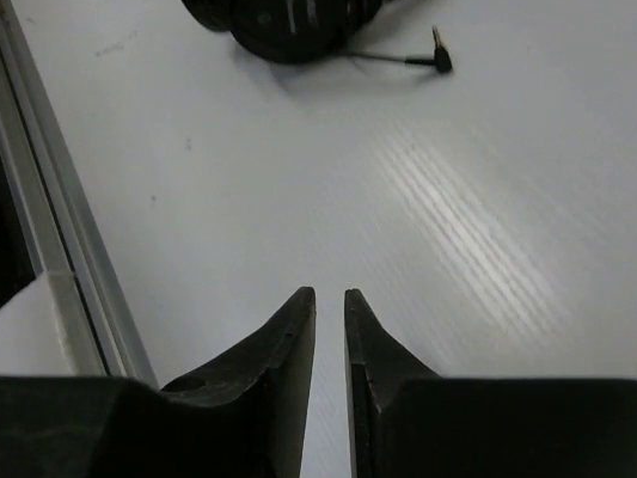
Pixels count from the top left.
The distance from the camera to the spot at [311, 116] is 26.1 centimetres.
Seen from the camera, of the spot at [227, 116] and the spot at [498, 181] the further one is the spot at [227, 116].
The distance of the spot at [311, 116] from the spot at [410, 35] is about 6.8 centimetres.
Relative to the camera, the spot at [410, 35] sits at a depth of 24.7 centimetres.
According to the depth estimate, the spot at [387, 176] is 23.1 centimetres from the camera.
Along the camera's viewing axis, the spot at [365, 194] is 23.4 centimetres out.
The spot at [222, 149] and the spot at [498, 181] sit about 16.0 centimetres from each other.
